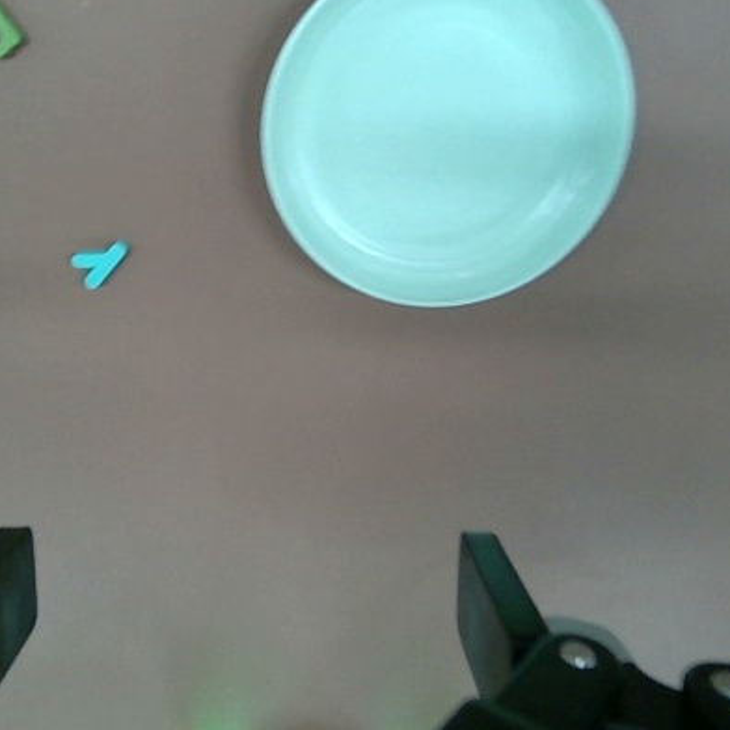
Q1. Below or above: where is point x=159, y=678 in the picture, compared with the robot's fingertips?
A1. below

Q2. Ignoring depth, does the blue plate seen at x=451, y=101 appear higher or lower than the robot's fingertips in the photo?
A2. higher

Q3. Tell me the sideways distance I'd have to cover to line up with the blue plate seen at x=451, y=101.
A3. 9.7 centimeters to the right

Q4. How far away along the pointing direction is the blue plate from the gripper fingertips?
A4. 25.3 centimeters

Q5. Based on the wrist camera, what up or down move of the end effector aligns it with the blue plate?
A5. 13.4 centimeters up

